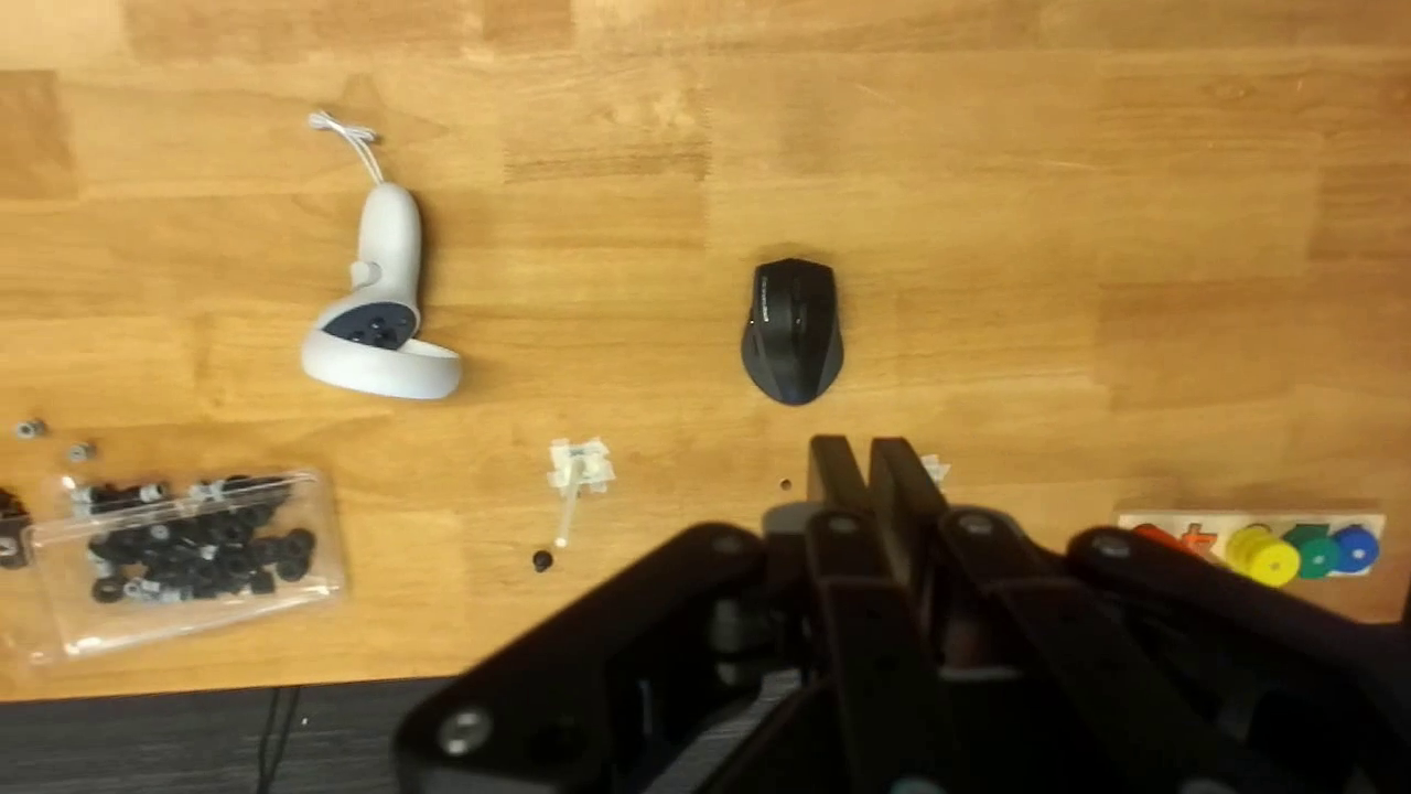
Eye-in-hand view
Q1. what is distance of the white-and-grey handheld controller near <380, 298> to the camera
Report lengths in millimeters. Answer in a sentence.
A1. From the viewpoint of this photo, the white-and-grey handheld controller near <380, 298> is 517 millimeters away.

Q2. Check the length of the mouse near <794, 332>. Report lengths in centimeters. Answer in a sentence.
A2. End to end, the mouse near <794, 332> spans about 10 centimeters.

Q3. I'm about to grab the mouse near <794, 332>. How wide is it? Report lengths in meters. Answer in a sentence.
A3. The span of the mouse near <794, 332> from edge to edge is 0.07 meters.

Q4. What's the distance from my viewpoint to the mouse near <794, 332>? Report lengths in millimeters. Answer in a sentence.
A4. The depth of the mouse near <794, 332> is 550 millimeters.

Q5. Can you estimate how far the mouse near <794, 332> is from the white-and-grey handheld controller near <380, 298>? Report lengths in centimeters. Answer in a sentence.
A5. The segment joining the white-and-grey handheld controller near <380, 298> and the mouse near <794, 332> has a length of 27 centimeters.

